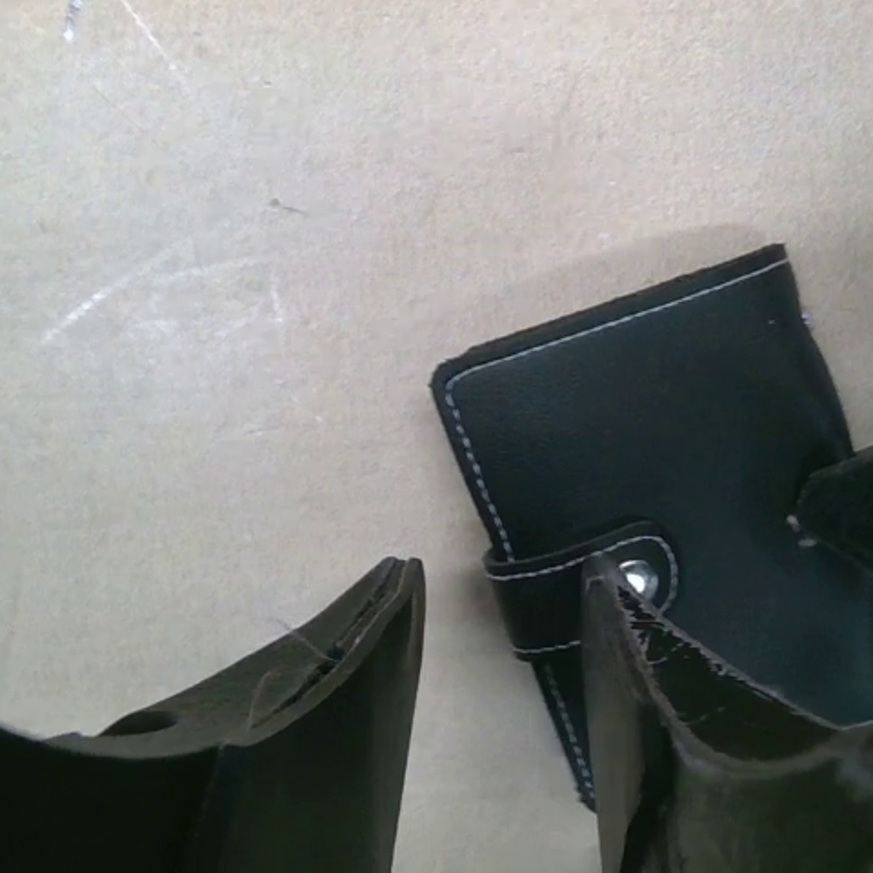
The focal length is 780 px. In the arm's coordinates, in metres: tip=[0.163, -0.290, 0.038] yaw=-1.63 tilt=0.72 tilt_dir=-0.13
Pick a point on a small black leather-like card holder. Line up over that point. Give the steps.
Small black leather-like card holder: at (644, 419)
Where the gripper would land: (498, 558)
Error right in the picture ≈ 0.029 m
Error up in the picture ≈ 0.029 m
Picture right, in the arm's axes = (cos(yaw), sin(yaw)) = (cos(-1.63), sin(-1.63)) = (-0.059, -0.998)
Picture up, in the arm's axes = (-sin(yaw), cos(yaw)) = (0.998, -0.059)
Move = error right × picture right + error up × picture up = 0.029 × (-0.059, -0.998) + 0.029 × (0.998, -0.059) = (0.027, -0.031) m
New position = tip + move = (0.163, -0.290) + (0.027, -0.031) = (0.190, -0.321) m
Length of the move = √(0.027² + (-0.031)²) = 0.041 m
Lined up before the move (within 0.02 m)? 0.041 ≥ 0.02, so no
